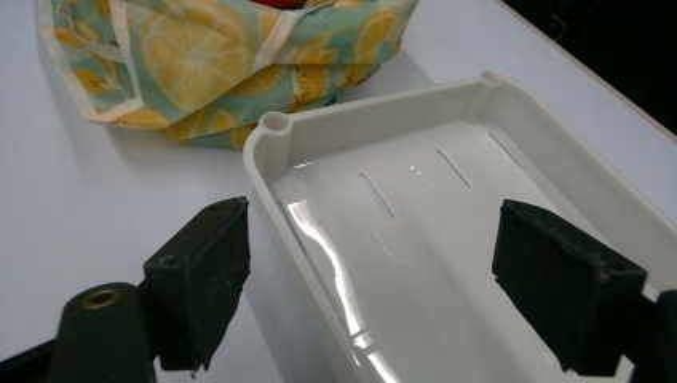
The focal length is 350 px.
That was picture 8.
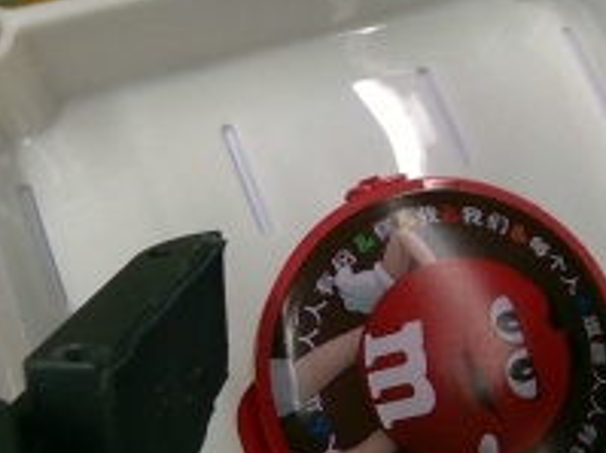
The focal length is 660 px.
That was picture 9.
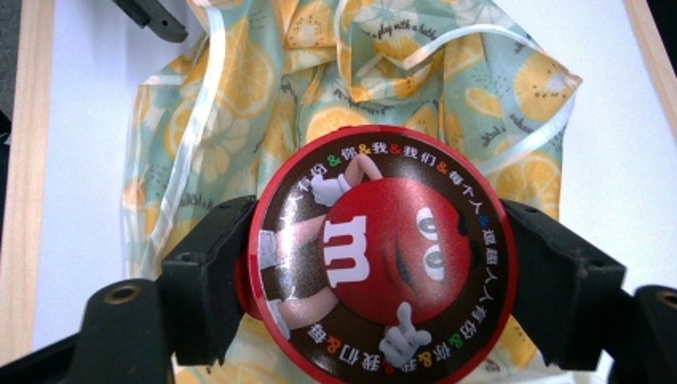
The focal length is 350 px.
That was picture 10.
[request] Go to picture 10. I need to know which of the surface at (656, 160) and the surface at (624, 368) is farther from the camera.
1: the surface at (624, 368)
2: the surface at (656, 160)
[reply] 2
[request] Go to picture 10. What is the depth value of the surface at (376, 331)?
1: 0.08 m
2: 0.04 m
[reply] 1
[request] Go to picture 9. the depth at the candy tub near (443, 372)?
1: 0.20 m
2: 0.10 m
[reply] 2
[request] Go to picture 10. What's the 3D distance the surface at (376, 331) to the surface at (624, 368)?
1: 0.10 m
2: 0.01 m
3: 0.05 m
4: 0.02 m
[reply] 3
